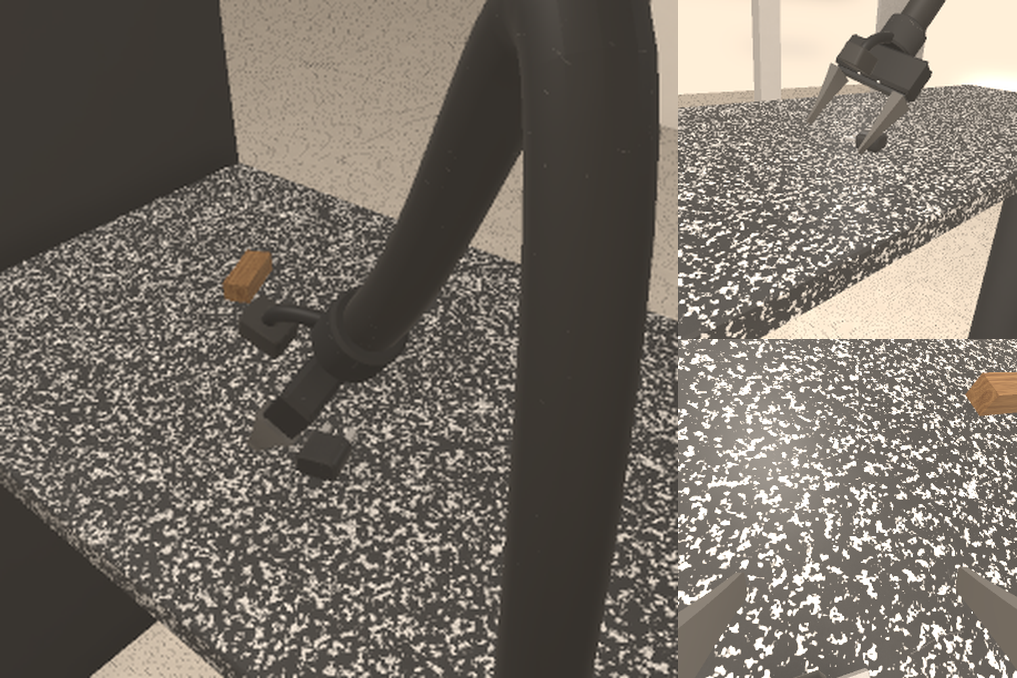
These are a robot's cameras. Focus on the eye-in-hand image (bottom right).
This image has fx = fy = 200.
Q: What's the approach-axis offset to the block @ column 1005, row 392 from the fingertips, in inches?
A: About 4.6 inches, forward only.
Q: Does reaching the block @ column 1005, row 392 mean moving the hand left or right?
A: Going by the photo, right.
